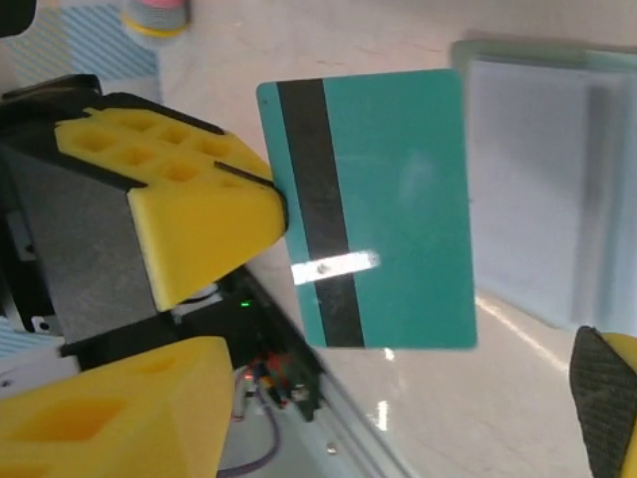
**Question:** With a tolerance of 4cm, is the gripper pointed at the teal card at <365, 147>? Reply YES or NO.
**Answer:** YES.

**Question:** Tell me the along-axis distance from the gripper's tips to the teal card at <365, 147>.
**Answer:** Estimated 5.9cm.

